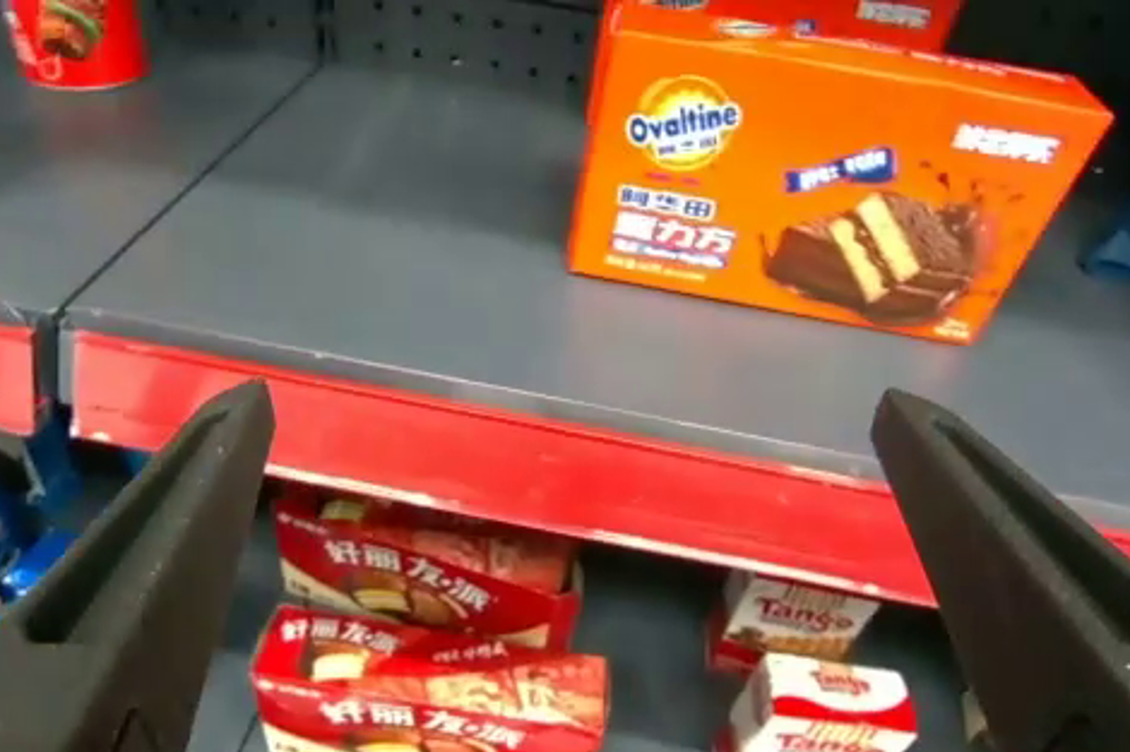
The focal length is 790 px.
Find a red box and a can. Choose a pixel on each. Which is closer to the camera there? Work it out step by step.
Red box: pixel (390, 697), depth: about 51.3 cm
Can: pixel (80, 44), depth: about 41.4 cm
Comparison: 41.4 < 51.3
Answer: can
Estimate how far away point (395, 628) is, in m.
0.55
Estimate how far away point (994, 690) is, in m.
0.09
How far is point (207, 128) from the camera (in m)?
0.40
